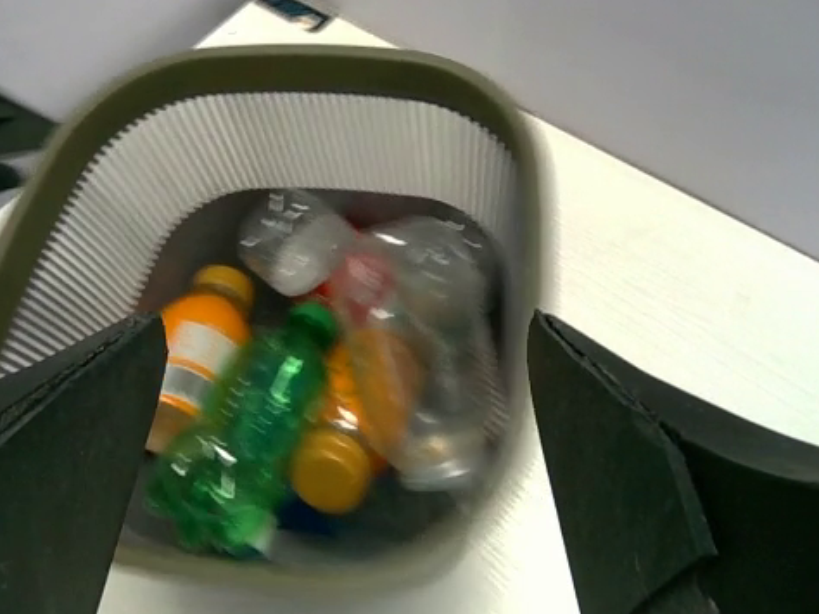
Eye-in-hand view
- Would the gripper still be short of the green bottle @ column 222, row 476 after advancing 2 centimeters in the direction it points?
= Yes.
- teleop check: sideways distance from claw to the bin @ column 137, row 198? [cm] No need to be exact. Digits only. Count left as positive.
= +13
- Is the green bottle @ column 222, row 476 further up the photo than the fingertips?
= No.
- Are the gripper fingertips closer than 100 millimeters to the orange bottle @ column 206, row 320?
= No.
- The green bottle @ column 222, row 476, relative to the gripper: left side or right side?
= left
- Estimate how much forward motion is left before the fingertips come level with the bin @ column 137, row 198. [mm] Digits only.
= 190
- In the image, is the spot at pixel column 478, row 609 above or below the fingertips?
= Below.
